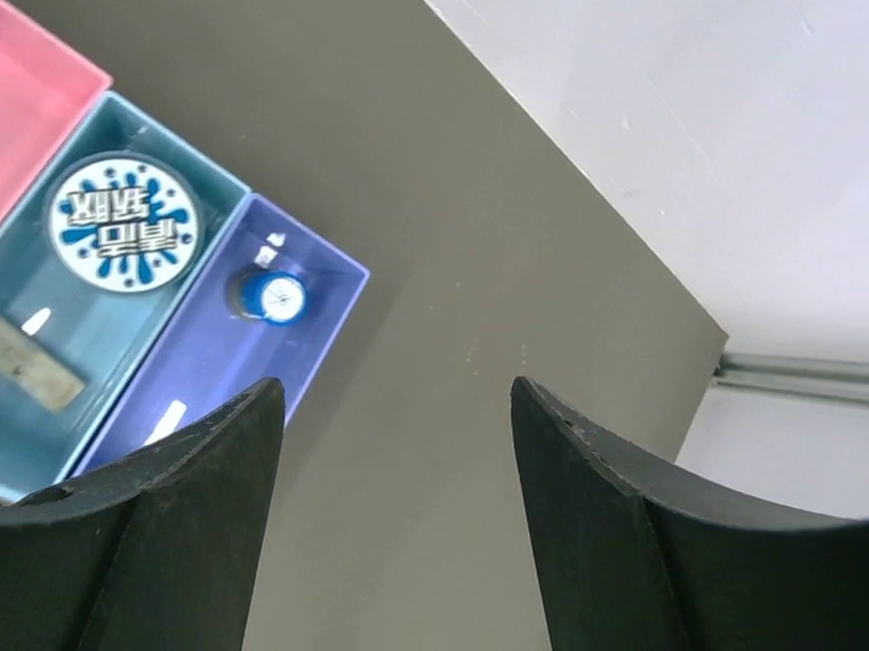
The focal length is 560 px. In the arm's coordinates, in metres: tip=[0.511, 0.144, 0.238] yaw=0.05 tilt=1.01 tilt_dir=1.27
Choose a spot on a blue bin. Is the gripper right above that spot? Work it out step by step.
Blue bin: at (15, 447)
Where the gripper would land: (230, 359)
Offset right in the picture ≈ -0.104 m
Offset up in the picture ≈ -0.040 m
Picture right, in the arm's axes = (cos(yaw), sin(yaw)) = (cos(0.05), sin(0.05)) = (0.999, 0.050)
Picture up, in the arm's axes = (-sin(yaw), cos(yaw)) = (-0.050, 0.999)
Move = offset right × picture right + offset up × picture up = -0.104 × (0.999, 0.050) + (-0.040) × (-0.050, 0.999) = (-0.102, -0.045) m
New position = tip + move = (0.511, 0.144) + (-0.102, -0.045) = (0.409, 0.099) m
Length of the move = √((-0.102)² + (-0.045)²) = 0.111 m
Lined up (within 0.02 m)? 0.111 ≥ 0.02, so no
